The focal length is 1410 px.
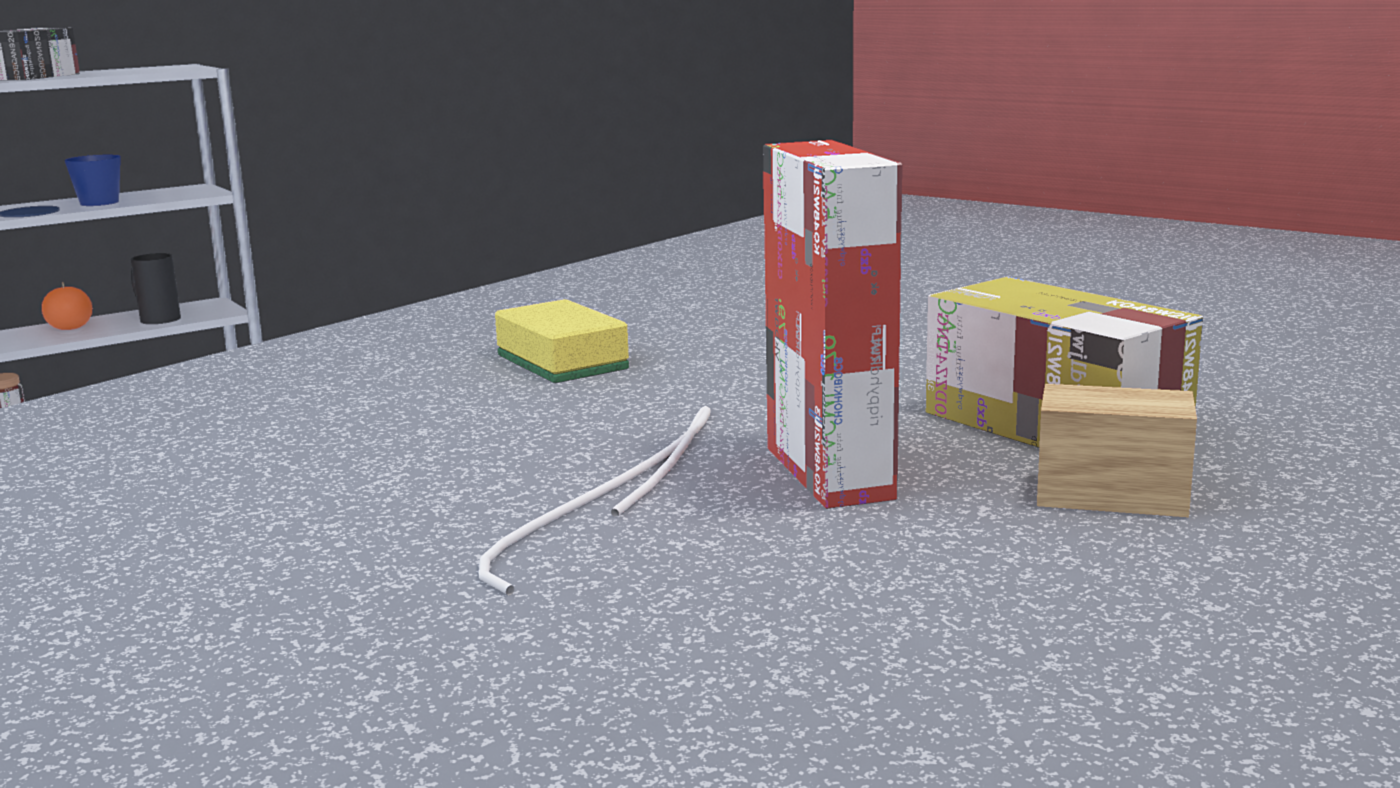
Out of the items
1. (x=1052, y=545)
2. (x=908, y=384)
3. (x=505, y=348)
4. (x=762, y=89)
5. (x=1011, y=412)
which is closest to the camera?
(x=1052, y=545)

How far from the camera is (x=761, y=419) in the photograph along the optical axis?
84.0cm

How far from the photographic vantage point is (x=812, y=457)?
28.02 inches

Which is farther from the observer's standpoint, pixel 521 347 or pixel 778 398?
pixel 521 347

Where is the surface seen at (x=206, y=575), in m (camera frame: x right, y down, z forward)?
(-0.226, 0.083, 0.645)

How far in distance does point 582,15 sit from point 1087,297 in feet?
11.878

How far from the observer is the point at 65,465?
2.610 ft

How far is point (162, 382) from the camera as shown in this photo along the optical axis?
0.951 meters

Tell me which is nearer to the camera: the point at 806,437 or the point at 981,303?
the point at 806,437

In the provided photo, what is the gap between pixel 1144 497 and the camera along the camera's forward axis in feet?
2.235

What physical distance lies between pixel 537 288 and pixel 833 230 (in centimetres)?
57.1

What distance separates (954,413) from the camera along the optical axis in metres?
0.823

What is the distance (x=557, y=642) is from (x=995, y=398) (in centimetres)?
33.2

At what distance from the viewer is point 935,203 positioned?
1.541 metres

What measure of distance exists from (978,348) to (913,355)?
166 mm

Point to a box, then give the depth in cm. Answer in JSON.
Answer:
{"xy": [1046, 343], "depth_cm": 75.8}

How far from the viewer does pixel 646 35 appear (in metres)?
4.349

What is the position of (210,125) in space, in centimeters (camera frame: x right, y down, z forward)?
(-128.2, -70.3, 368.4)
